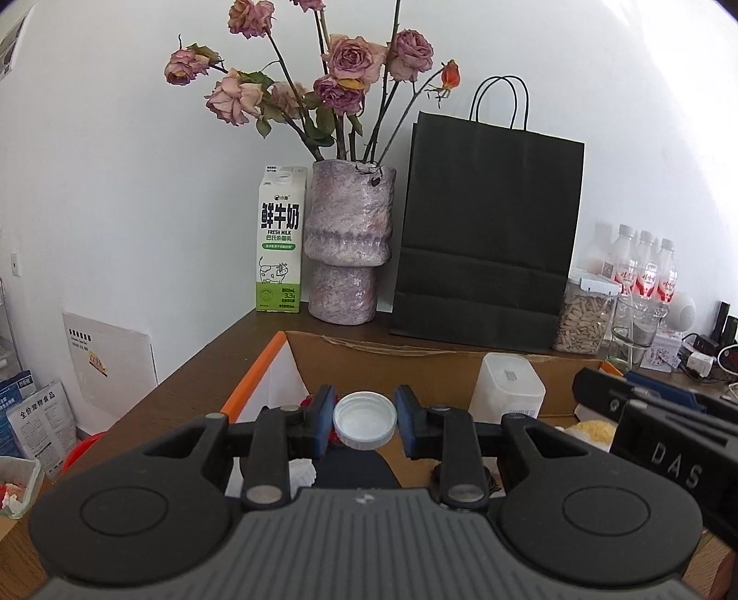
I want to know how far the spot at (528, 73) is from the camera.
Depth: 0.457 m.

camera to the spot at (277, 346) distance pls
Somewhere near 0.277 m.

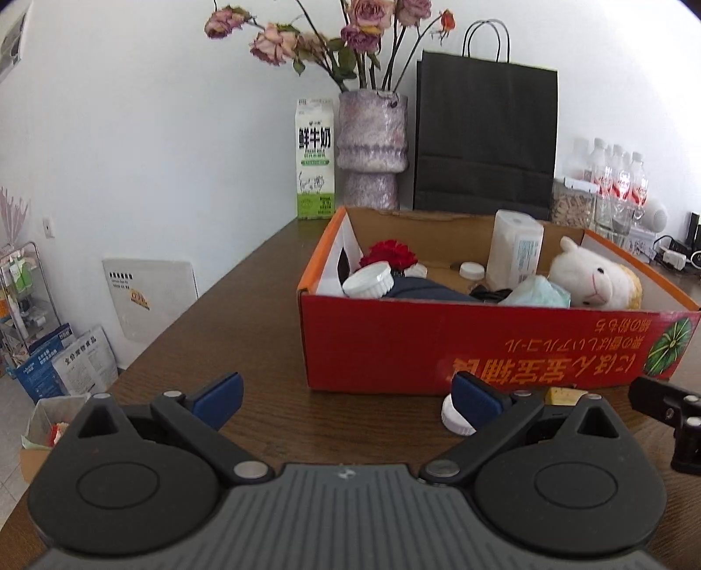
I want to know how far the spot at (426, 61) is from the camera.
Depth: 0.454 m.

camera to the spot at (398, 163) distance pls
Somewhere near 0.541 m.

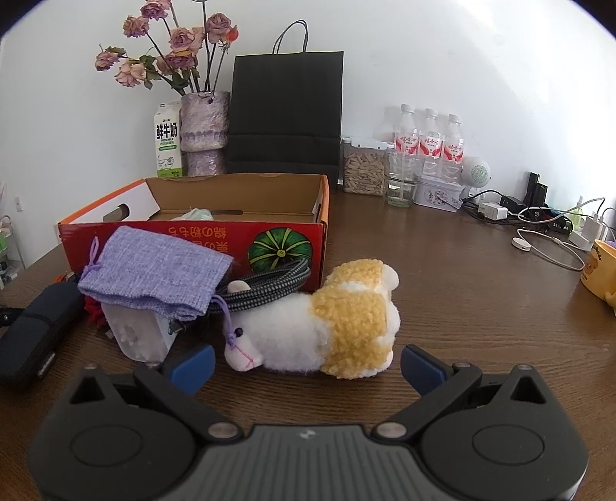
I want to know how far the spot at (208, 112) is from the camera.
Depth: 0.559 m.

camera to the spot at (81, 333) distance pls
Somewhere near 0.202 m.

